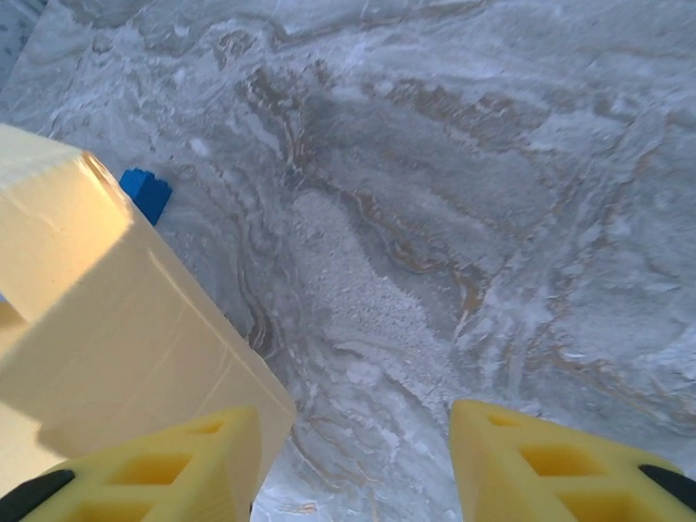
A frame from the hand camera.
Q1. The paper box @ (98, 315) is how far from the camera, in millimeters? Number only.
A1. 117

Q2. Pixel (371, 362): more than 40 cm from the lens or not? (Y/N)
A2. N

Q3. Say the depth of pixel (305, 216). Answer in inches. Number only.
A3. 13

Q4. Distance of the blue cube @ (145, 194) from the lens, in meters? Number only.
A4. 0.38

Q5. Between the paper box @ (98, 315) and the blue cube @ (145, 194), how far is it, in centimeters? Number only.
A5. 30

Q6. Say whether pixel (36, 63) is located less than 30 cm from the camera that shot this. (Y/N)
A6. N

